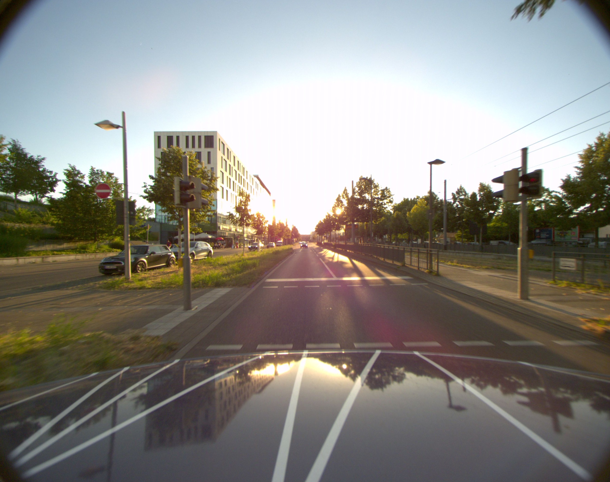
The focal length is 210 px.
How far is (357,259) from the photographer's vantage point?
1756 centimetres

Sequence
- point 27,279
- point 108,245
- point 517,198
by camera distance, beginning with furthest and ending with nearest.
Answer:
point 108,245 > point 27,279 > point 517,198

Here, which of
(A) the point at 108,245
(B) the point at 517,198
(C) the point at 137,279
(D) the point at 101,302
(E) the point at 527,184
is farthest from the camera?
(A) the point at 108,245

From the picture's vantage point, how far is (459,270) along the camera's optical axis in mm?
10452

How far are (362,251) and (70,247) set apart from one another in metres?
25.8

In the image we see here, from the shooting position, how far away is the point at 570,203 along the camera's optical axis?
2105cm

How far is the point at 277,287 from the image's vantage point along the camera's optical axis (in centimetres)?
772

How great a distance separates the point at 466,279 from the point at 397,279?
2.39 metres

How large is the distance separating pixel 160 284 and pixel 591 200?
34.2 meters

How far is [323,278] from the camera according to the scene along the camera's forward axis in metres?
9.33

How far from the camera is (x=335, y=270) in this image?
38.7 feet

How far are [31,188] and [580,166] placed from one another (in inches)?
2258

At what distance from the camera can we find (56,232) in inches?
663

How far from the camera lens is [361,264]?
47.2ft

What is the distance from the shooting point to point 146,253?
1097cm

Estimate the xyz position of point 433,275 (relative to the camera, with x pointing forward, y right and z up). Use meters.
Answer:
(8.61, 5.12, -1.30)

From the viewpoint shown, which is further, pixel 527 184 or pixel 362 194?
pixel 362 194

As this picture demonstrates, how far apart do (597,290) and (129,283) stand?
50.0ft

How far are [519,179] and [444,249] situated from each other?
78.3 feet

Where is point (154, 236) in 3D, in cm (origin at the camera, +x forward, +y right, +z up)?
(3266, -2315, 100)

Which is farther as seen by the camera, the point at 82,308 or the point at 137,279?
the point at 137,279

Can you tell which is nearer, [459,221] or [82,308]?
[82,308]

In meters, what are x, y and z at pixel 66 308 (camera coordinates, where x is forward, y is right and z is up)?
(5.64, -6.31, -1.73)
